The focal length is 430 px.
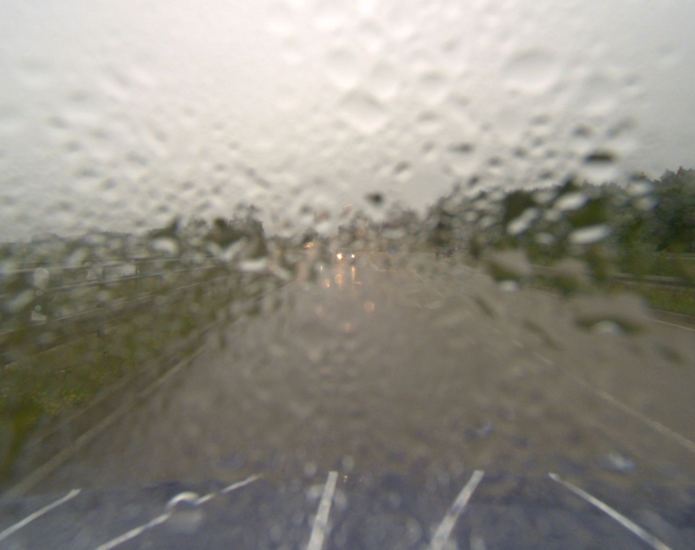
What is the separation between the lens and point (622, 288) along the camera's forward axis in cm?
1307

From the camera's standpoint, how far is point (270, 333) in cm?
868

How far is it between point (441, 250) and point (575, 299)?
40.3 meters

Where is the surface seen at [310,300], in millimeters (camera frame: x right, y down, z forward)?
(-1258, 809, 14136)

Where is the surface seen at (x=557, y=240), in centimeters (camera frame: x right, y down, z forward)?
(2461, -424, 5150)

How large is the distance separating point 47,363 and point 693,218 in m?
94.5

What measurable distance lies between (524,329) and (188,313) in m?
7.45

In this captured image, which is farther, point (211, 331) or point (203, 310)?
point (203, 310)

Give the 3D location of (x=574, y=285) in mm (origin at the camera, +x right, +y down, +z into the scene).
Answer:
(7758, 338, 15097)

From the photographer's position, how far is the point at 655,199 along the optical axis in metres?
77.3

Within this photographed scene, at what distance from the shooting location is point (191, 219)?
66071 mm

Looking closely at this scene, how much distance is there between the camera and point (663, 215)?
76.5 metres

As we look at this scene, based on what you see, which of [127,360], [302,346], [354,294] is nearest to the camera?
[127,360]

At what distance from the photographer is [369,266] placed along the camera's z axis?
34.4 m

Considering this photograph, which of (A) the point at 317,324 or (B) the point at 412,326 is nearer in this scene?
(B) the point at 412,326

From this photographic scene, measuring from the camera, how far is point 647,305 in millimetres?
10951

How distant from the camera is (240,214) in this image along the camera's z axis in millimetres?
49171

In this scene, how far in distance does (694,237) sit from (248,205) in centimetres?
7765

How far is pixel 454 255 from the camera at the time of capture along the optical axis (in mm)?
46714

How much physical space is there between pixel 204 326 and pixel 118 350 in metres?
2.28

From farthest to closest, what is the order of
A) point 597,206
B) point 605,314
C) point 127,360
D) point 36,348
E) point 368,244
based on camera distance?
point 597,206 → point 368,244 → point 605,314 → point 127,360 → point 36,348

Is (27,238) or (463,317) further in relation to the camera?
(463,317)

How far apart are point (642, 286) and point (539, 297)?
3.54 meters
